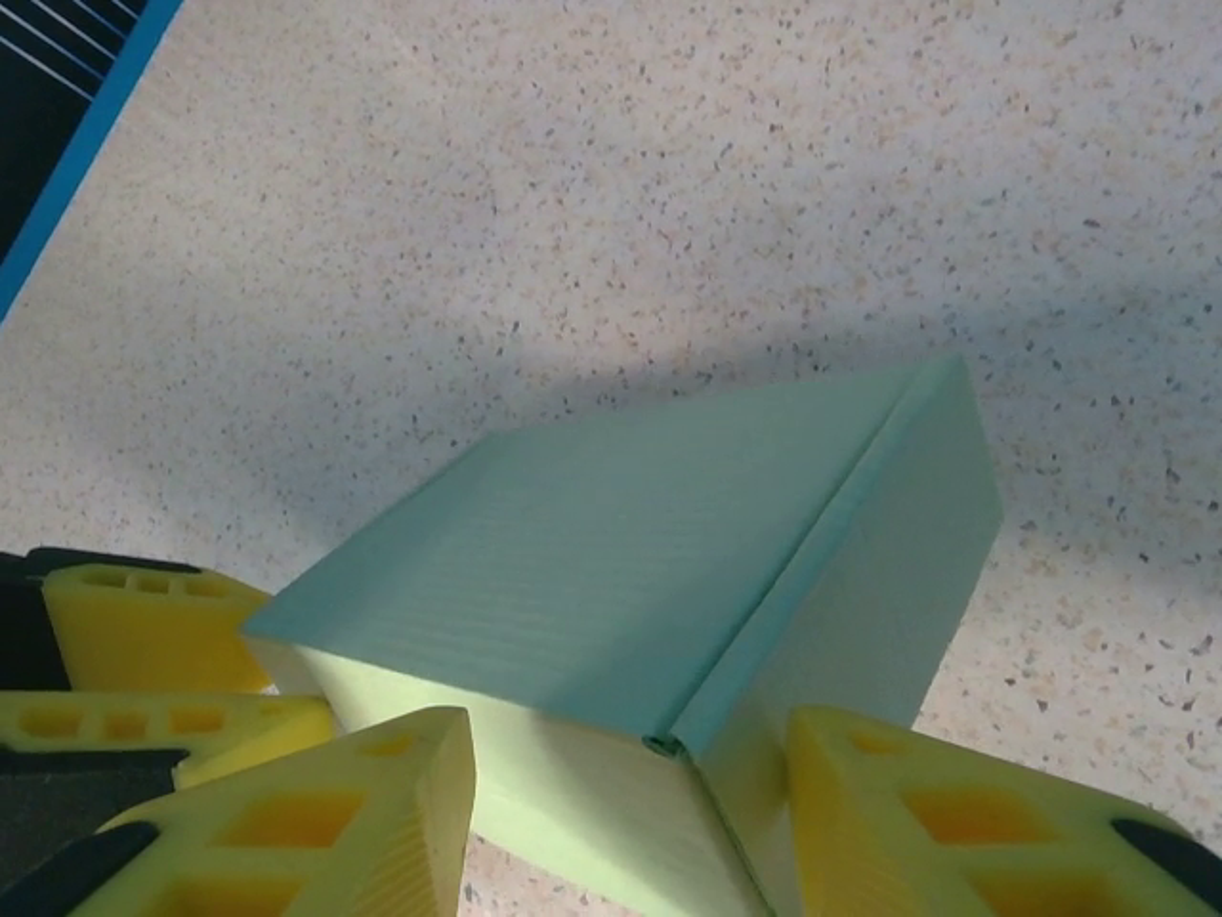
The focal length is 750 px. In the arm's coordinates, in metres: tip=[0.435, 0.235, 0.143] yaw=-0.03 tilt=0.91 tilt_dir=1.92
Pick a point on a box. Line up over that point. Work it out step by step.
Box: at (611, 554)
Where the gripper would land: (624, 743)
Gap right in the image ≈ -0.014 m
Gap up in the image ≈ 0.032 m
Image right, in the arm's axes = (cos(yaw), sin(yaw)) = (cos(-0.03), sin(-0.03)) = (1.000, -0.030)
Image up, in the arm's axes = (-sin(yaw), cos(yaw)) = (0.030, 1.000)
Move = gap right × image right + gap up × image up = -0.014 × (1.000, -0.030) + 0.032 × (0.030, 1.000) = (-0.013, 0.032) m
Target = tip + move = (0.435, 0.235) + (-0.013, 0.032) = (0.422, 0.267) m
Length of the move = √((-0.013)² + 0.032²) = 0.035 m
Lined up already (within 0.02 m)? 0.035 ≥ 0.02, so no
